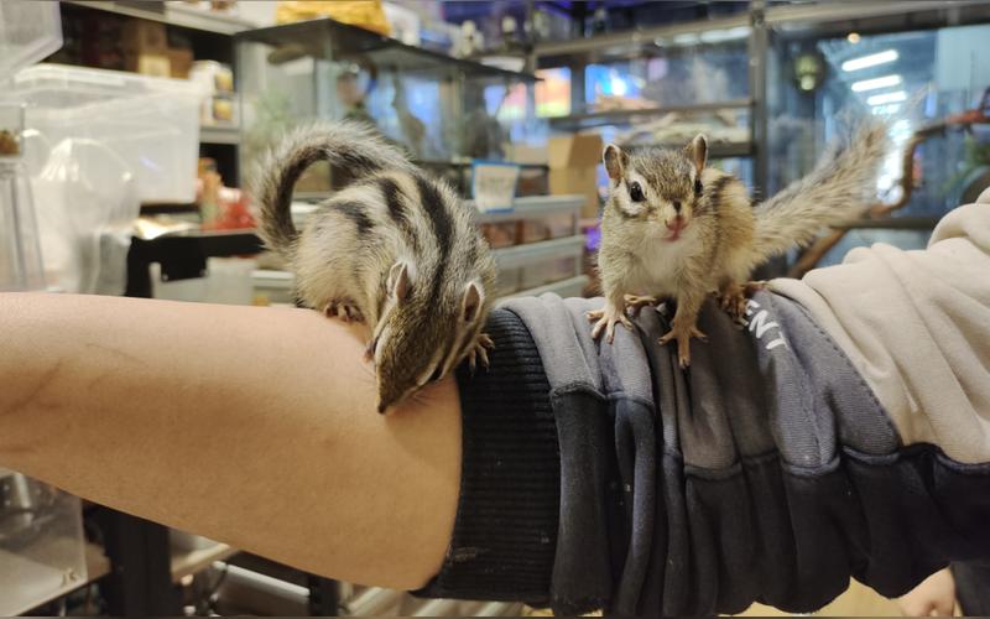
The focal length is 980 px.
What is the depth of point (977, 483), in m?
0.291
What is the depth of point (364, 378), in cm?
31.2
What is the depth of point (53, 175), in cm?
44.6
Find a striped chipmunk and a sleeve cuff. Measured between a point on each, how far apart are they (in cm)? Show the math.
Striped chipmunk: pixel (714, 228), depth ≈ 35.6 cm
Sleeve cuff: pixel (505, 478), depth ≈ 29.9 cm
Gap in the image plane ≈ 11.1 cm
Depth gap = 35.6 - 29.9 = 5.7 cm
Straight-line distance = √(gap in the image plane² + depth gap²) = √(11.1² + 5.7²) = 12.5 cm
